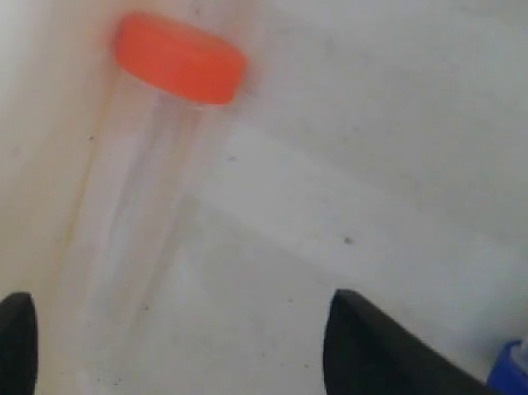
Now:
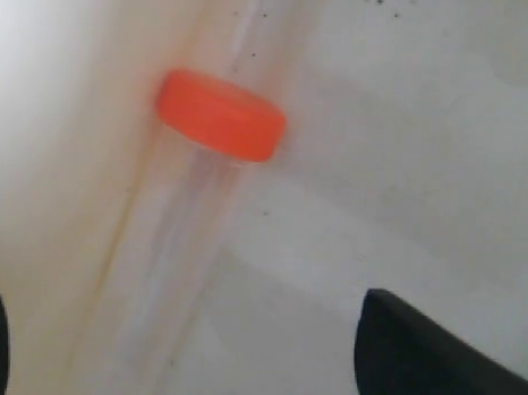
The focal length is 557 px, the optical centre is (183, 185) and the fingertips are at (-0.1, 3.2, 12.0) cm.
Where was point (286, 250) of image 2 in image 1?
[251, 194]
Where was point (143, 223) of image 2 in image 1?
[109, 172]
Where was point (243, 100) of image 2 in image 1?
[203, 42]
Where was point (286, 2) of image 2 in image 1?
out of view
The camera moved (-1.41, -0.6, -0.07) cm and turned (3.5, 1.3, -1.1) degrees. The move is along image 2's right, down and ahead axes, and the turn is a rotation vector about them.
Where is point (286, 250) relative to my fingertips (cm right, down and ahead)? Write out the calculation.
In image 1: (251, 194)
Lens distortion: small
Corrected for the turn = (251, 194) rotated by (-3.5, -1.3, 1.1) degrees = (238, 229)
Shift in x = 238 − 286 = -48 px
Pixels from centre = 238 − 183 = 55 px
Depth = (focal length × move right − pixels from centre × move ahead) ÷ shift = (557 × (-1.41) − 55 × (-0.07)) ÷ (-48) = (-785.37 − (-3.85)) ÷ (-48) = -781.52 ÷ (-48) = 16.3 cm
Right of the camera = (x − centre x) × depth ÷ focal length = (286 − 183) × 16.3 ÷ 557 = 3.0 cm
Down from the camera = (y − centre y) × depth ÷ focal length = (250 − 185) × 16.3 ÷ 557 = 1.9 cm
From the fingertips = (right, down, depth) − fingertips = (3.0, 1.9, 16.3) − (-0.1, 3.2, 12.0) = (3.1, -1.3, 4.3) cm
Between the fingers? no
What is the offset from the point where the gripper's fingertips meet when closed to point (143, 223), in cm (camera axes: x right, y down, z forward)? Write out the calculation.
In image 1: (109, 172)
Lens distortion: small
Corrected for the turn = (109, 172) rotated by (-3.5, -1.3, 1.1) degrees = (96, 205)
Shift in x = 96 − 143 = -47 px
Pixels from centre = 96 − 183 = -87 px
Depth = (focal length × move right − pixels from centre × move ahead) ÷ shift = (557 × (-1.41) − (-87) × (-0.07)) ÷ (-47) = (-785.37 − 6.09) ÷ (-47) = -791.46 ÷ (-47) = 16.8 cm
Right of the camera = (x − centre x) × depth ÷ focal length = (143 − 183) × 16.8 ÷ 557 = -1.2 cm
Down from the camera = (y − centre y) × depth ÷ focal length = (223 − 185) × 16.8 ÷ 557 = 1.1 cm
From the fingertips = (right, down, depth) − fingertips = (-1.2, 1.1, 16.8) − (-0.1, 3.2, 12.0) = (-1.1, -2.1, 4.8) cm
Between the fingers? no
